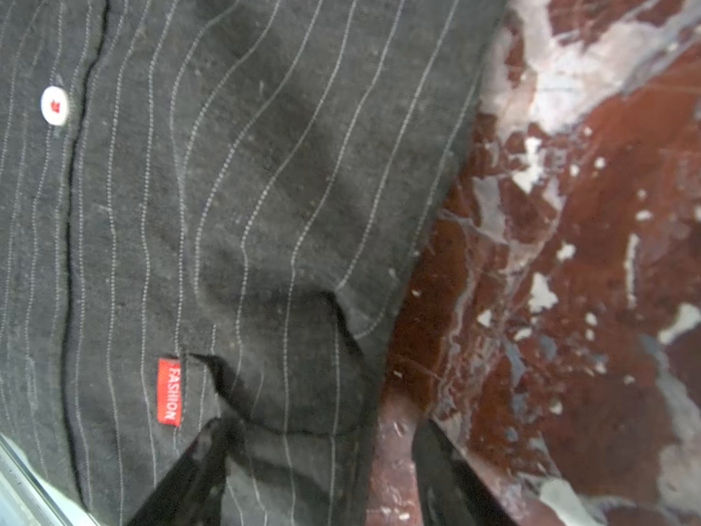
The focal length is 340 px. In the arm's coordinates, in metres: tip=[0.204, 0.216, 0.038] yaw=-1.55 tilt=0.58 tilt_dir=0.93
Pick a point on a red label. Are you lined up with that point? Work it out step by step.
Red label: at (170, 368)
Spot straight below the gripper: (315, 430)
Offset right in the image: about -0.045 m
Offset up in the image: about 0.012 m
Image right, in the arm's axes = (cos(yaw), sin(yaw)) = (cos(-1.55), sin(-1.55)) = (0.021, -1.000)
Image up, in the arm's axes = (-sin(yaw), cos(yaw)) = (1.000, 0.021)
Move = offset right * image right + offset up * image up = -0.045 * (0.021, -1.000) + 0.012 * (1.000, 0.021) = (0.011, 0.045) m
Target = tip + move = (0.204, 0.216) + (0.011, 0.045) = (0.215, 0.261) m
Distance to move = sqrt(0.011^2 + 0.045^2) = 0.046 m
Lined up (within 0.02 m)? 0.046 >= 0.02, so no
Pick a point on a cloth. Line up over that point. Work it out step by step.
Cloth: at (204, 228)
Spot straight below the gripper: (315, 430)
Offset right in the image: about -0.026 m
Offset up in the image: about 0.054 m
Image right, in the arm's axes = (cos(yaw), sin(yaw)) = (cos(-1.55), sin(-1.55)) = (0.021, -1.000)
Image up, in the arm's axes = (-sin(yaw), cos(yaw)) = (1.000, 0.021)
Move = offset right * image right + offset up * image up = -0.026 * (0.021, -1.000) + 0.054 * (1.000, 0.021) = (0.053, 0.027) m
Target = tip + move = (0.204, 0.216) + (0.053, 0.027) = (0.257, 0.243) m
Distance to move = sqrt(0.053^2 + 0.027^2) = 0.059 m
Lined up before moving (within 0.02 m)? 0.059 >= 0.02, so no
